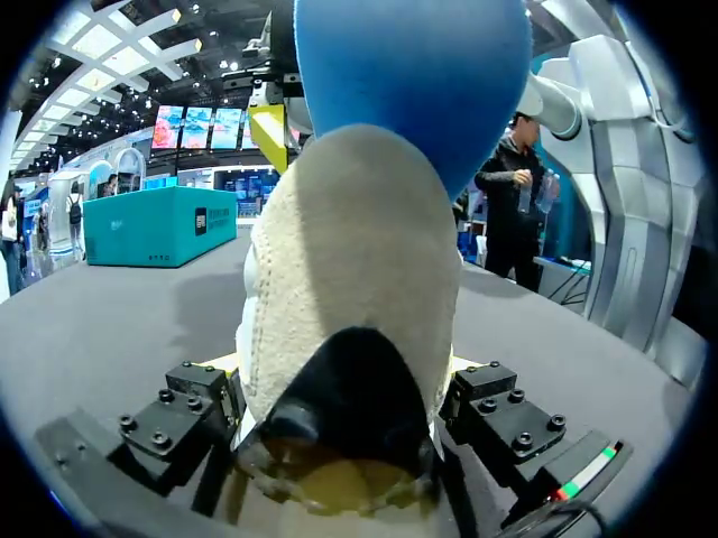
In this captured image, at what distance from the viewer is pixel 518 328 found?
7.98 inches

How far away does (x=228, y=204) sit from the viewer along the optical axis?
0.564m

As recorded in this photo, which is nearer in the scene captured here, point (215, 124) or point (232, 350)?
point (232, 350)

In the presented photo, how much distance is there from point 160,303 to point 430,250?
0.277 meters

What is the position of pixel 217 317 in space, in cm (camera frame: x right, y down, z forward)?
(-12.8, 4.7, 19.6)

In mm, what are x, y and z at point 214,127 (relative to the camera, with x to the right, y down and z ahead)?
(-3387, -3502, 4384)

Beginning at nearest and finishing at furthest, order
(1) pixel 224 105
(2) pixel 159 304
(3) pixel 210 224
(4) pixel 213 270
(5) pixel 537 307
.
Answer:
(2) pixel 159 304
(5) pixel 537 307
(4) pixel 213 270
(3) pixel 210 224
(1) pixel 224 105

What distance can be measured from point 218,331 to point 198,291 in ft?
0.350

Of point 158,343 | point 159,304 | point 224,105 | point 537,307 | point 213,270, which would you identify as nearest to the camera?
point 158,343

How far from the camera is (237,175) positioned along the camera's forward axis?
467.4cm

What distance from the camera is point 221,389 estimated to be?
0.241 feet

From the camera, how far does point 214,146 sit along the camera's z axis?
14.866ft

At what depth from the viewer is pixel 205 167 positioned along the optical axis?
181.44 inches

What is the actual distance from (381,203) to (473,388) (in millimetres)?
71

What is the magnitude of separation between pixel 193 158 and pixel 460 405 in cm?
651.1

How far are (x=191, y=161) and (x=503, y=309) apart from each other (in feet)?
21.282

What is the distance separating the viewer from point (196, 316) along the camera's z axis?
0.624 feet

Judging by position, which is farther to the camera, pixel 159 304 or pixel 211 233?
pixel 211 233

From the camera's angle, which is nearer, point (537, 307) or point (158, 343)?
point (158, 343)

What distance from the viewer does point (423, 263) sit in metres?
0.063

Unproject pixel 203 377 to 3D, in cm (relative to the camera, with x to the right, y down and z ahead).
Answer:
(-5.6, 4.1, 7.0)

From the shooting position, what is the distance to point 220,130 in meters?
4.455

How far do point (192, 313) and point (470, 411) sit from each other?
239 millimetres
